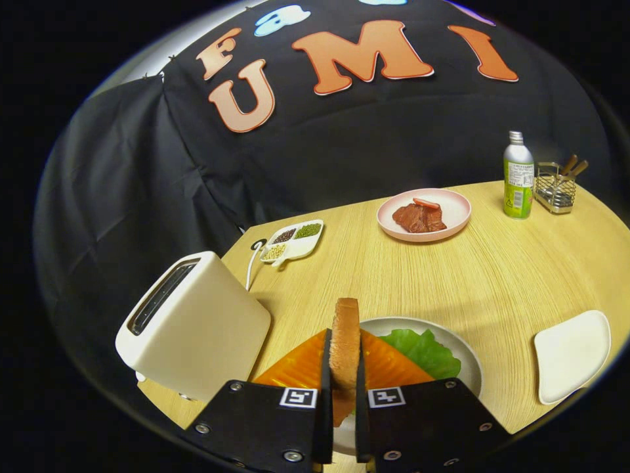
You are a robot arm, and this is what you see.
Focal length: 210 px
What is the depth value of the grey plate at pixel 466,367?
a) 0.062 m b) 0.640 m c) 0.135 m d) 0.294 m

c

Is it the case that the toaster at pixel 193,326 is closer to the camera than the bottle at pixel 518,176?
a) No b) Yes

b

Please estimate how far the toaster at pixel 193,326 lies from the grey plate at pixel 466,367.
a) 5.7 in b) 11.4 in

b

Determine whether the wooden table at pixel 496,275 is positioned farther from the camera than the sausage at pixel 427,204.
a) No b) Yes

a

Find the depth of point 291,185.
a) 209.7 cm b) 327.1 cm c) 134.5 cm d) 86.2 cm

d

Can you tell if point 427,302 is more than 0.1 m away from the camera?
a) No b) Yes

b

